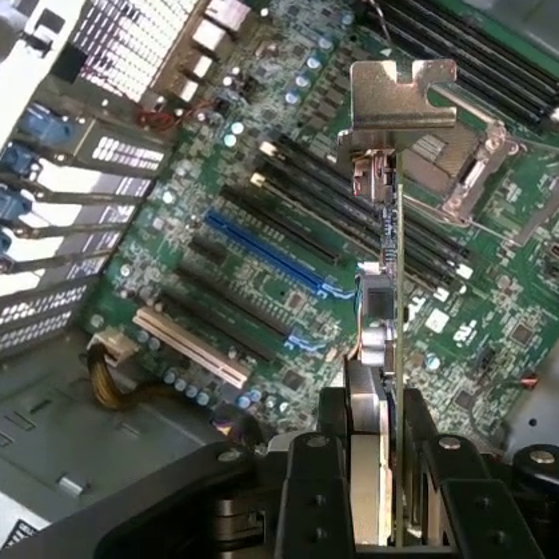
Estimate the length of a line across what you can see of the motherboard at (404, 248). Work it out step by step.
True size ≈ 28.7 cm
Edge pixels: (188, 116), (556, 341)
Apparent size = √((556 - 188)² + (341 - 116)²) = 431 px
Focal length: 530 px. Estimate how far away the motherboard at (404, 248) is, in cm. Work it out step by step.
Depth = focal length · true size / apparent size = 530 · 28.7 / 431 = 35.3 cm
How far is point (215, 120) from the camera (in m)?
0.352
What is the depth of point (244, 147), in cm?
35.2
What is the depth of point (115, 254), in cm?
36.3
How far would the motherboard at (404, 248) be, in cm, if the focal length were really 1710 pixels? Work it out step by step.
Depth = focal length · true size / apparent size = 1710 · 28.7 / 431 = 113.9 cm
